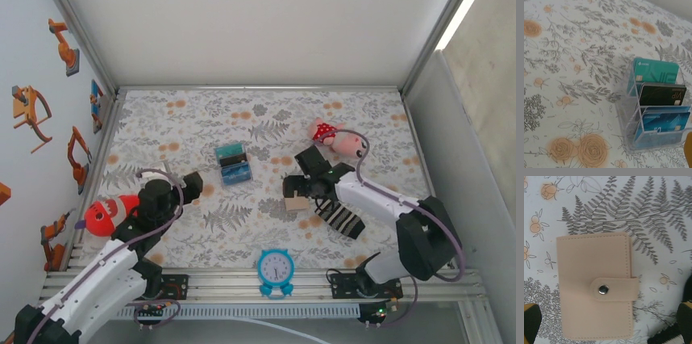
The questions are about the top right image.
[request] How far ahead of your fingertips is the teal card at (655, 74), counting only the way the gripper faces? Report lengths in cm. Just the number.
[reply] 18.3
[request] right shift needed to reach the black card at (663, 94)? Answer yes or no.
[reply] yes
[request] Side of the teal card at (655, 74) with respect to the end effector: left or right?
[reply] right
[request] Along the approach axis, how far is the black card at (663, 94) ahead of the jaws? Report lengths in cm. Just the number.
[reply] 16.0
